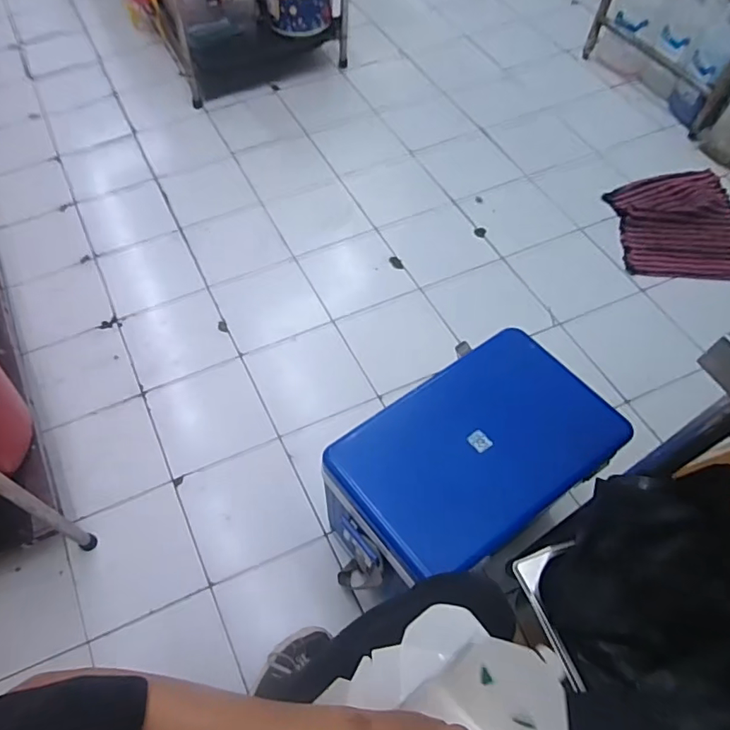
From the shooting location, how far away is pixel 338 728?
0.971 feet

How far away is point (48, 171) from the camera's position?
1.932 metres

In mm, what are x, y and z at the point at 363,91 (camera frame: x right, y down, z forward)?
(-30, -1090, 2349)

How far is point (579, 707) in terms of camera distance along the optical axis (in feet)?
2.086

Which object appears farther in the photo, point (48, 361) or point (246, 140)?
point (246, 140)

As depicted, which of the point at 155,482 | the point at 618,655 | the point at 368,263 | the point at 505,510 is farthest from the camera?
the point at 368,263

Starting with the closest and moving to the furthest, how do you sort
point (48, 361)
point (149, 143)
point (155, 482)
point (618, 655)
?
point (618, 655) → point (155, 482) → point (48, 361) → point (149, 143)

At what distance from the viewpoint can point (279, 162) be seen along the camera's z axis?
199.0 centimetres

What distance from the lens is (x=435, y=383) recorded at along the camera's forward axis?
0.975m

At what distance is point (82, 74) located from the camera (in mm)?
2193

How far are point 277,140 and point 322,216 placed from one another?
45.4 cm

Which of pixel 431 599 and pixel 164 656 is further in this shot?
pixel 164 656

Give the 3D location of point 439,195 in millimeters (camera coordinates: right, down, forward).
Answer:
(243, -565, 1954)

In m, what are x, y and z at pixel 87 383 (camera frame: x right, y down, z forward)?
(-0.791, 0.057, 1.378)

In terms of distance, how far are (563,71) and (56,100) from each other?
2.043m

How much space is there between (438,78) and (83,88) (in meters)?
1.465

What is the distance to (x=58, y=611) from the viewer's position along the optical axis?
1.009 metres

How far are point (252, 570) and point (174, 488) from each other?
0.298 metres

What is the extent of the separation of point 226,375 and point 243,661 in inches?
30.74

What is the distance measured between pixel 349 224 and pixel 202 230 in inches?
19.75

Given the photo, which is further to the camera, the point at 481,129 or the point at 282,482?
the point at 481,129

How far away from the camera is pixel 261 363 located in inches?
58.44

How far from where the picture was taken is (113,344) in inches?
58.40
